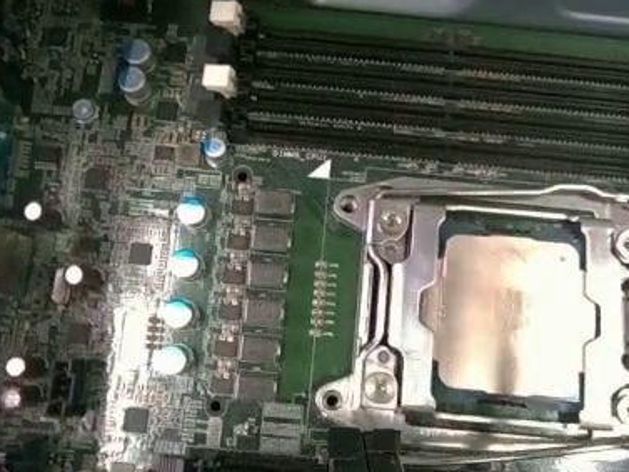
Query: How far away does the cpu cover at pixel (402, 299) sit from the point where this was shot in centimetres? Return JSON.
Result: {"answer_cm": 18.6}
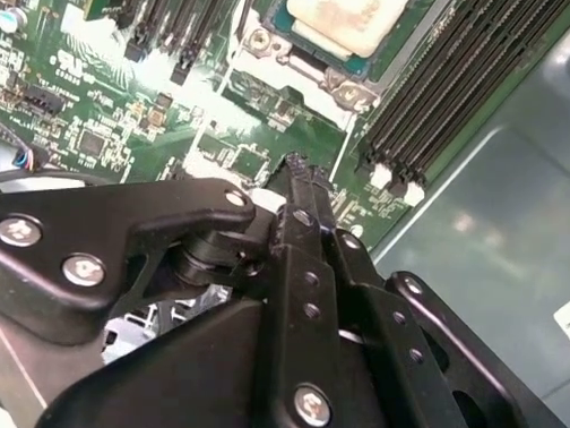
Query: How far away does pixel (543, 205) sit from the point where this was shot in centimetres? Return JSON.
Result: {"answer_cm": 17.2}
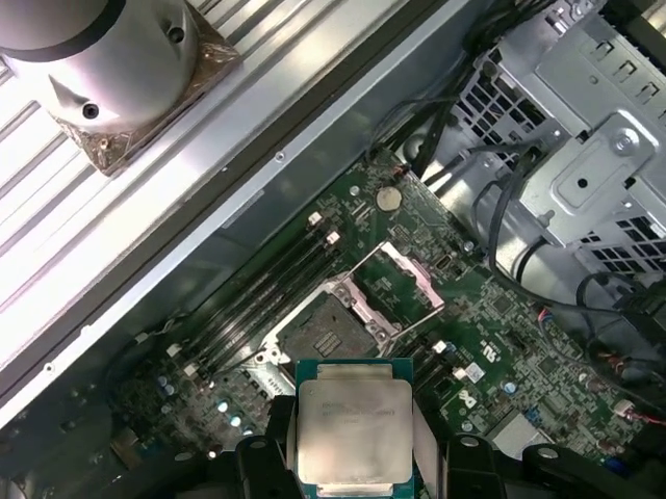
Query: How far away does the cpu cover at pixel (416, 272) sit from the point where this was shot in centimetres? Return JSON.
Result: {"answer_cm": 31.6}
